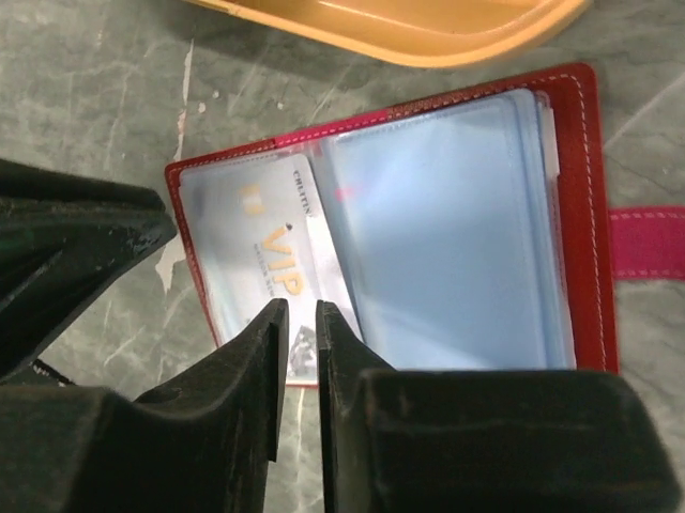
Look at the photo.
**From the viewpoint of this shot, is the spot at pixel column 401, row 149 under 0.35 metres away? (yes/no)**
yes

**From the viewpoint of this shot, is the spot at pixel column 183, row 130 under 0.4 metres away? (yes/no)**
yes

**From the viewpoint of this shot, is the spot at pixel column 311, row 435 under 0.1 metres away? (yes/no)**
no

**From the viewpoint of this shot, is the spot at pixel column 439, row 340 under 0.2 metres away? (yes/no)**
yes

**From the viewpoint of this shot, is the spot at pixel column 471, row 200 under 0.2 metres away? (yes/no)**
yes

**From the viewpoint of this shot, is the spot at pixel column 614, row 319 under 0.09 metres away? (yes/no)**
no

